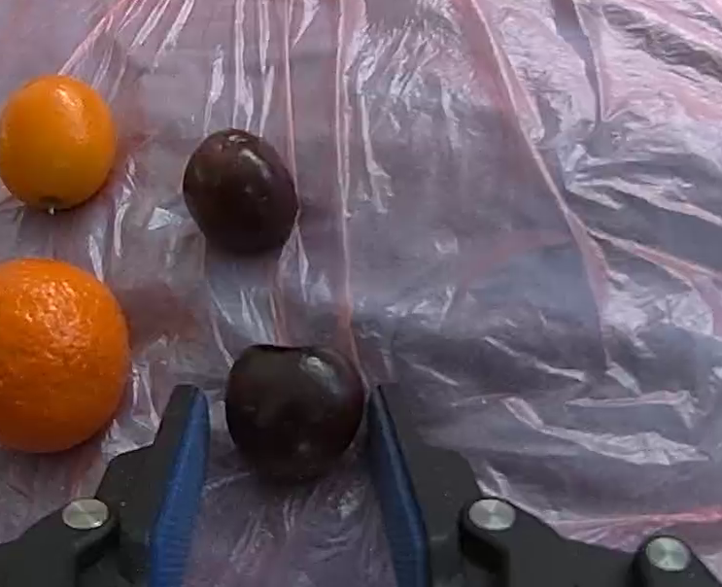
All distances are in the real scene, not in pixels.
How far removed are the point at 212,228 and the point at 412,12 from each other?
9.8 cm

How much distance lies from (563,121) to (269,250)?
0.082m

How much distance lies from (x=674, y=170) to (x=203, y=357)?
0.411ft

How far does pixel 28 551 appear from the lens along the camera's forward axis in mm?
64

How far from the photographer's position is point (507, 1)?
0.172 metres

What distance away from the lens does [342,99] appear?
158 millimetres

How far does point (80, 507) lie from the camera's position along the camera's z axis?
0.075 m

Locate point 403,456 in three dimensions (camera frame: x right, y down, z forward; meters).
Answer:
(0.007, 0.026, 0.092)

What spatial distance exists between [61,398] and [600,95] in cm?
15.3

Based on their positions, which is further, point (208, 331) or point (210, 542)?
point (208, 331)

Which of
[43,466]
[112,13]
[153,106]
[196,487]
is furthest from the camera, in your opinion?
[112,13]

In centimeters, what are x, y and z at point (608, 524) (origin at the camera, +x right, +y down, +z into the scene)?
(5.0, 4.6, 10.5)

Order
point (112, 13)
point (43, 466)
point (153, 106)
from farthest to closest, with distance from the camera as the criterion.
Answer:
point (112, 13) → point (153, 106) → point (43, 466)

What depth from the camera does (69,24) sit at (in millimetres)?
194

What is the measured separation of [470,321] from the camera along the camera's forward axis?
0.126 m

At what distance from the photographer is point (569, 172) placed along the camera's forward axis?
0.139 metres

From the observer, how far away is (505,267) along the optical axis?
0.428ft

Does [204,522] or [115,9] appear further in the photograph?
[115,9]

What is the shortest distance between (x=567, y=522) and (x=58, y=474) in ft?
0.354

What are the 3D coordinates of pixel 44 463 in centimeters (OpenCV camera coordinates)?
(-7.1, 4.0, 11.9)

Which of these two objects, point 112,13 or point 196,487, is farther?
point 112,13

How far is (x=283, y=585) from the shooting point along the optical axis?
104 mm

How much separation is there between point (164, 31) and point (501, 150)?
0.408ft
